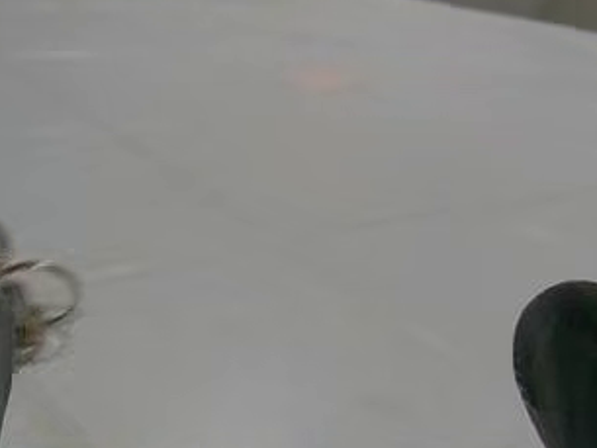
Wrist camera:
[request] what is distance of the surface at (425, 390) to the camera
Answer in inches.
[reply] 8.5
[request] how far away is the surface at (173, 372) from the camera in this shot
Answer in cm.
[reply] 20.1
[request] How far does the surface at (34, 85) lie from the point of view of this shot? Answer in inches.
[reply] 15.1
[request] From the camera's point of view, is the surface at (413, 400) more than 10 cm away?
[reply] Yes
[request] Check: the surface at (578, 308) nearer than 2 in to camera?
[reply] No
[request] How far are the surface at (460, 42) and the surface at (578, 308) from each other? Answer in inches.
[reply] 23.2
